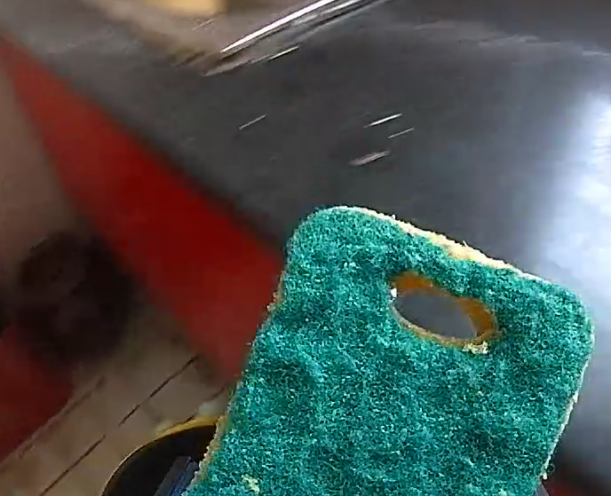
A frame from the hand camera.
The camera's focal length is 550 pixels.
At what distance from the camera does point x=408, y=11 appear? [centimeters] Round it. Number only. 35
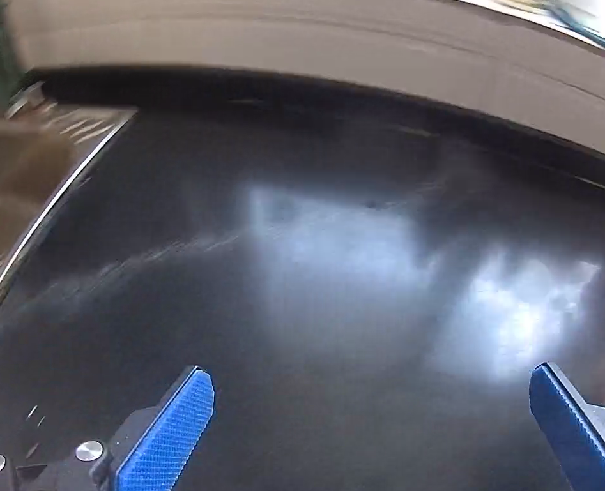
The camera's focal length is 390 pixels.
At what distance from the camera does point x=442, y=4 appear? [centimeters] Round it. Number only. 33
